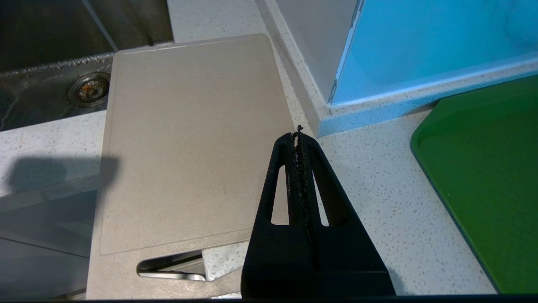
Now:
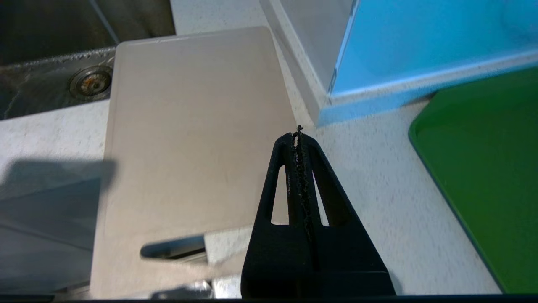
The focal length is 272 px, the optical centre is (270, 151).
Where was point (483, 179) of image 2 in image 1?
[487, 190]
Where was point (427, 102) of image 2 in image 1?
[429, 110]
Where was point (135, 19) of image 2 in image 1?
[134, 25]
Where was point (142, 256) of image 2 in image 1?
[138, 273]
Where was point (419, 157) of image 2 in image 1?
[421, 167]
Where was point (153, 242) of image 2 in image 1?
[150, 259]
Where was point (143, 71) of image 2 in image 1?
[140, 80]
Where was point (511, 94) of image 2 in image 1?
[514, 103]
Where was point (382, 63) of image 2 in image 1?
[383, 73]
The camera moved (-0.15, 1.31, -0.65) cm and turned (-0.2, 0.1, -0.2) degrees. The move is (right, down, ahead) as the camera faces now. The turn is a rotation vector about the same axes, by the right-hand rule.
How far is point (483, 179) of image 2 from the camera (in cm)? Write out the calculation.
Match in image 1: (487, 190)
Lens distortion: small
Corrected for the turn = (487, 190) rotated by (0.2, -0.1, 0.2) degrees = (486, 190)
Parallax in y = 190 - 179 = 11 px
Pixels from centre = 190 - 151 = 39 px
Depth = (focal length * move down - pixels from centre * move ahead) / parallax = (272 * 1.31 - 39 * (-0.65)) / 11 = (356.32 - (-25.35)) / 11 = 381.67 / 11 = 34.7 cm
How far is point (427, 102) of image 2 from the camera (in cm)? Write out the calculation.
Match in image 1: (429, 110)
Lens distortion: small
Corrected for the turn = (429, 110) rotated by (0.2, -0.1, 0.2) degrees = (429, 110)
Parallax in y = 110 - 102 = 8 px, too small to triangulate
Estimated depth: about 39.9 cm
